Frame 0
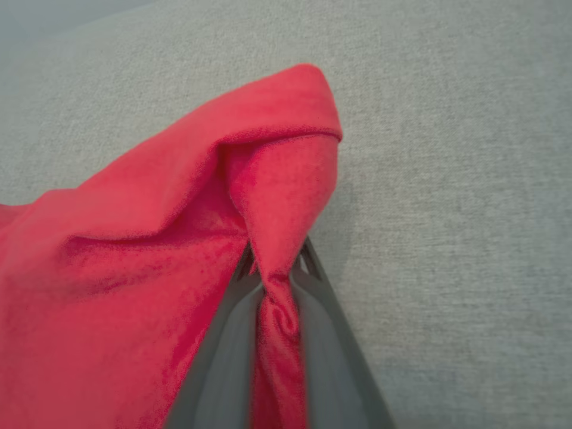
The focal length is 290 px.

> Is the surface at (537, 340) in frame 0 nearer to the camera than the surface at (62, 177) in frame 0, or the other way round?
the surface at (537, 340) in frame 0
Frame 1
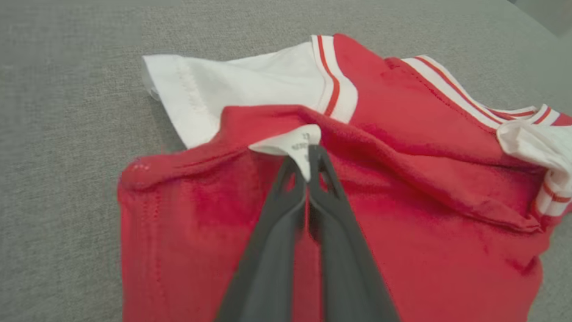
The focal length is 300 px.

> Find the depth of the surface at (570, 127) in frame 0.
0.139 meters
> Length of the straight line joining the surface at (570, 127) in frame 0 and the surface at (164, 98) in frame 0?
0.227 meters
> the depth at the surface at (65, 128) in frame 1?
0.151 meters
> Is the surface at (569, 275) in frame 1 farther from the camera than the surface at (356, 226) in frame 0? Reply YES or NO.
YES
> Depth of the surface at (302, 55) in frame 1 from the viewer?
0.179 meters
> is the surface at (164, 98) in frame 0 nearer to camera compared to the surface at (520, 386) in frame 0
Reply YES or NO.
NO
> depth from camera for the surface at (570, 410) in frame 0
0.100 meters
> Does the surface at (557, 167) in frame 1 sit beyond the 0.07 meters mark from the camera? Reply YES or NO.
YES
